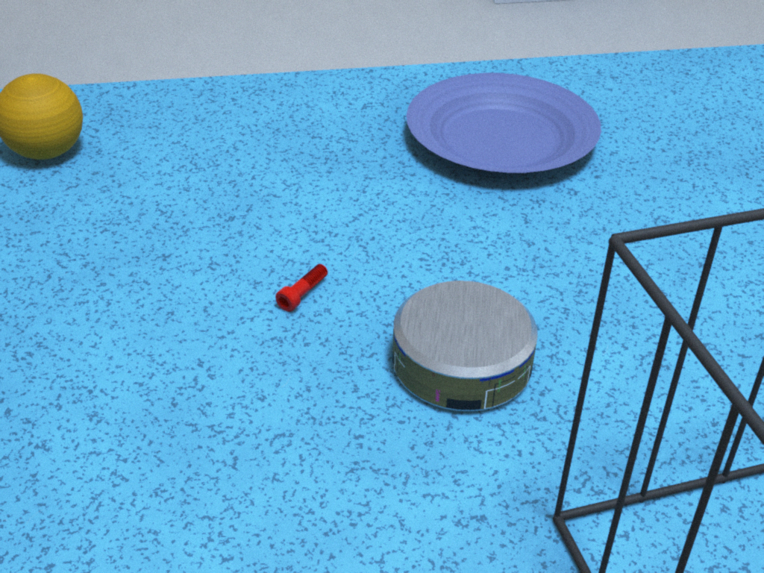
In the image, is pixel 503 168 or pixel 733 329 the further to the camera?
pixel 503 168

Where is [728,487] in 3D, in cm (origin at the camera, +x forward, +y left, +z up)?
(56.2, -18.8, -10.9)

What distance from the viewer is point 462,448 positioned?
580 millimetres

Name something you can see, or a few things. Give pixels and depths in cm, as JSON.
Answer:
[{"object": "bolt", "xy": [300, 288], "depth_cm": 66.6}, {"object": "can", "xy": [463, 345], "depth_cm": 59.3}]

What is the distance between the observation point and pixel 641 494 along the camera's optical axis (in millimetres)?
549

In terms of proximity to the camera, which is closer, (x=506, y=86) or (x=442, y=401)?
(x=442, y=401)

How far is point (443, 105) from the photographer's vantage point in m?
0.851

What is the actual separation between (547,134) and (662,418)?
372 millimetres

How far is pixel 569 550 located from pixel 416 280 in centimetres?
22.9

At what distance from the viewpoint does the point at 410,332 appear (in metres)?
0.601

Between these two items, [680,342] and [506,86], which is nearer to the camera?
[680,342]

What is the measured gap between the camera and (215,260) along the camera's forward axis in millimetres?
705

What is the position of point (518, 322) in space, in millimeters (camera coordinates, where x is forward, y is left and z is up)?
(610, -81, -21)

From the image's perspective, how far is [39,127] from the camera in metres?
0.756

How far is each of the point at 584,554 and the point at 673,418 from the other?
116mm

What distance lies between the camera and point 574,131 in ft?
2.702

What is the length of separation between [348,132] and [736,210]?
30.5 centimetres

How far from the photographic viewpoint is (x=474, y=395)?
23.16 inches
